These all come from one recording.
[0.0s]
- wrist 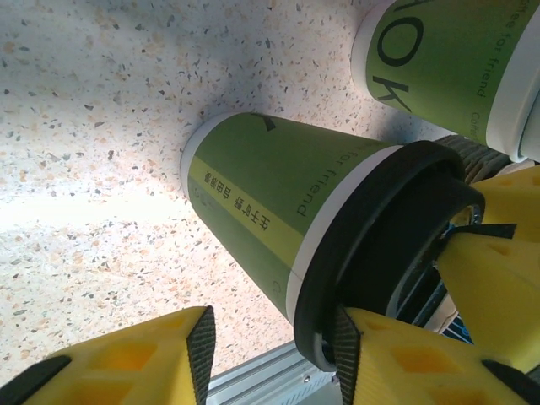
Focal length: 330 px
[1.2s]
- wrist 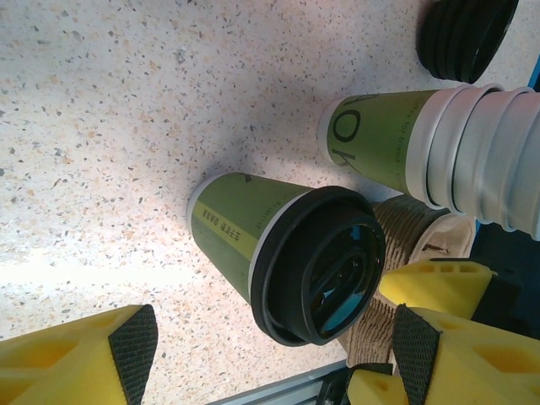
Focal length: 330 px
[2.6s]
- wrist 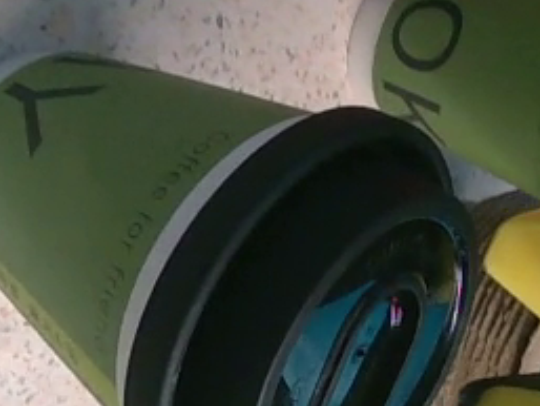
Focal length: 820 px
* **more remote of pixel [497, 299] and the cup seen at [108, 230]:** pixel [497, 299]
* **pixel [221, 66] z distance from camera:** 273 millimetres
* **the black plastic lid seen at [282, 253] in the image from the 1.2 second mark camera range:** 148 millimetres
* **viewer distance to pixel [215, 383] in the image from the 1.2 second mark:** 306 millimetres
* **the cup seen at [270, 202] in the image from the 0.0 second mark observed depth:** 107 millimetres
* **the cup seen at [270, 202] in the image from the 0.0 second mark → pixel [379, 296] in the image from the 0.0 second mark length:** 44 millimetres
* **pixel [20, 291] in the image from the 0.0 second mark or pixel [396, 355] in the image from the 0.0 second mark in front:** pixel [396, 355] in the image from the 0.0 second mark
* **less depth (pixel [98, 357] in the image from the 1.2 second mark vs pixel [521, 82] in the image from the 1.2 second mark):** pixel [98, 357] in the image from the 1.2 second mark
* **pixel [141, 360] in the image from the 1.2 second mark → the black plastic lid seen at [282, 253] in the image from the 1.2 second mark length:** 77 millimetres
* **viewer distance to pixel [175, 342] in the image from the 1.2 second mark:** 264 millimetres
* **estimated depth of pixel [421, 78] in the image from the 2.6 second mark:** 297 millimetres
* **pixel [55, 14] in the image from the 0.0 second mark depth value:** 111 millimetres
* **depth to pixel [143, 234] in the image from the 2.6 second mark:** 145 millimetres
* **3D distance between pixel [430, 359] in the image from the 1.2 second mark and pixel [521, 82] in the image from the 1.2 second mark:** 703 millimetres
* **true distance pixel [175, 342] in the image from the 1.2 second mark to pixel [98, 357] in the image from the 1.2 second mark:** 220 millimetres
